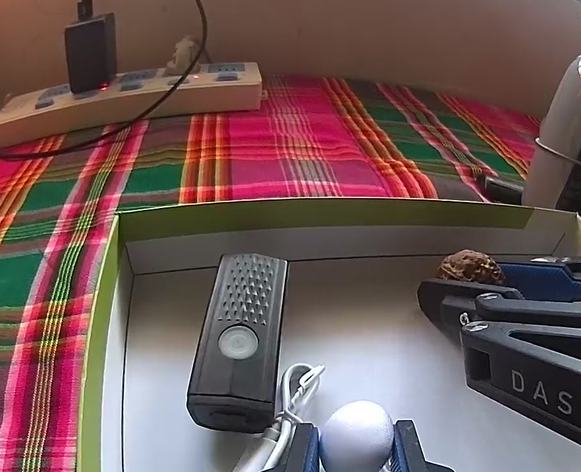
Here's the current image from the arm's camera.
Of the two, the spot at (35, 182) and the white ball near (356, 440), the farther is the spot at (35, 182).
In this image, the depth of the white box near (135, 251) is roughly 0.17 m.
The range offset of the spot at (201, 179) beyond the spot at (50, 374) is 0.11 m.
The camera is separated from the spot at (246, 39) by 0.41 m.
Straight-line distance, the white box near (135, 251) to the white ball near (356, 440): 0.12 m.
The estimated depth of the spot at (523, 191) from the camera is 0.26 m.
The spot at (338, 244) is at a depth of 0.19 m.
